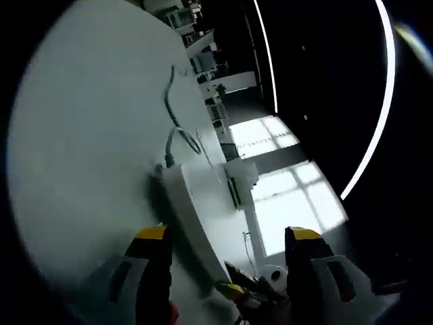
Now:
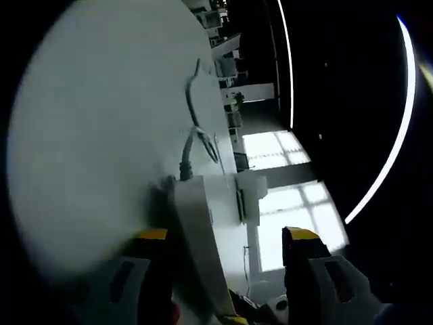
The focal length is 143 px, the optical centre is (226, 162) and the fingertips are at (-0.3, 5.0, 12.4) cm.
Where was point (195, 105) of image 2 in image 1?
[174, 108]
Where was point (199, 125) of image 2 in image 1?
[179, 125]
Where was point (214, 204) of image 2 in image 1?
[203, 197]
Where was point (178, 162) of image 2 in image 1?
[163, 154]
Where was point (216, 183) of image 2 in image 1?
[205, 176]
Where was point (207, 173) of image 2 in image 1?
[193, 166]
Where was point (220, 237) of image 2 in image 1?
[217, 228]
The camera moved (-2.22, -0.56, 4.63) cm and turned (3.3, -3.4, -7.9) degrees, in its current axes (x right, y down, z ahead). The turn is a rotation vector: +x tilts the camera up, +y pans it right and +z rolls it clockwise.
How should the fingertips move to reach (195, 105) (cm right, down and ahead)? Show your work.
Match in image 1: (174, 108)
Lens distortion: small
Without the rotation = (174, 108) rotated by (-3.3, 3.4, 7.9) degrees = (191, 112)
Disparity in y = 112 - 105 = 7 px, too small to triangulate
Depth by eye ≈ 26.7 cm
Right of the camera ≈ -6.2 cm
Down from the camera ≈ -11.6 cm
From the fingertips = (right, down, depth) - fingertips = (-6.2, -11.6, 26.7) - (-0.3, 5.0, 12.4) = (-5.9, -16.6, 14.3) cm
Between the fingers? no
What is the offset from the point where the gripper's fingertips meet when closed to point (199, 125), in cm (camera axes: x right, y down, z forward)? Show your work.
Match in image 1: (179, 125)
Lens distortion: small
Without the rotation = (179, 125) rotated by (-3.3, 3.4, 7.9) degrees = (194, 129)
Disparity in x = 194 - 199 = -5 px, too small to triangulate
Depth by eye ≈ 27.1 cm
Right of the camera ≈ -5.3 cm
Down from the camera ≈ -7.3 cm
From the fingertips = (right, down, depth) - fingertips = (-5.3, -7.3, 27.1) - (-0.3, 5.0, 12.4) = (-5.0, -12.3, 14.7) cm
Between the fingers? no
